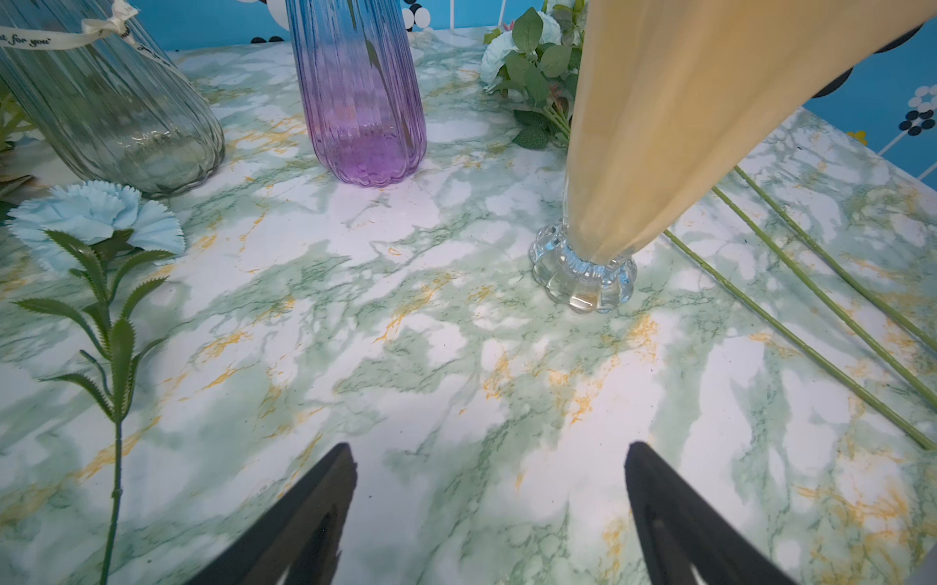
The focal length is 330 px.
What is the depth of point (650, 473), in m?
0.076
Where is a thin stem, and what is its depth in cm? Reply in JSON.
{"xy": [795, 340], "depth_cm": 26.8}
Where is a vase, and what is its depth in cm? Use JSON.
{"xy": [362, 106], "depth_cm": 26.9}
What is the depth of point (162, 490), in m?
0.175
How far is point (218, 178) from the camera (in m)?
0.301
